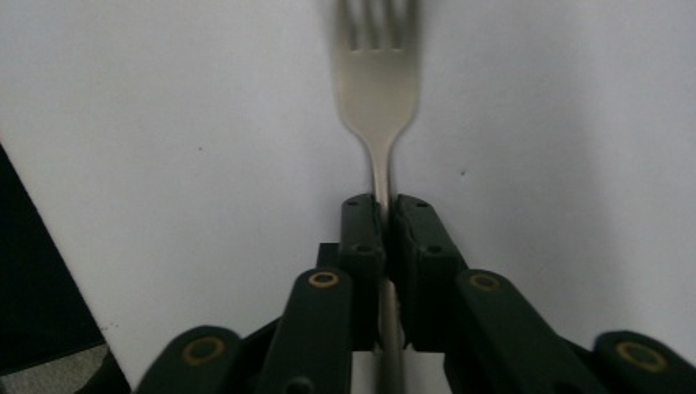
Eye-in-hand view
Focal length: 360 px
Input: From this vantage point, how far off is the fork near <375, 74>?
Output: ~8.4 centimetres.
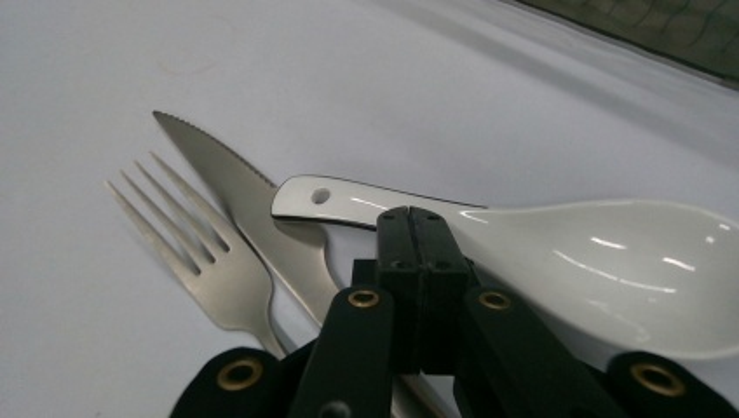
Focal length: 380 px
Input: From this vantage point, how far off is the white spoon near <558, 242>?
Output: ~9.2 centimetres.
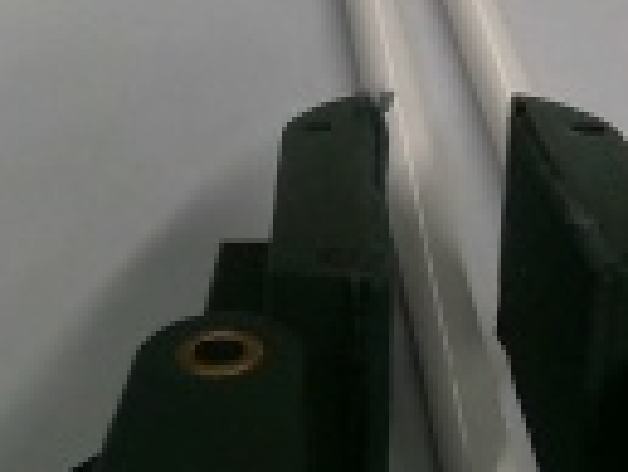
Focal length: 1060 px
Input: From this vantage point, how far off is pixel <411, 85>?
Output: ~13.1 centimetres.
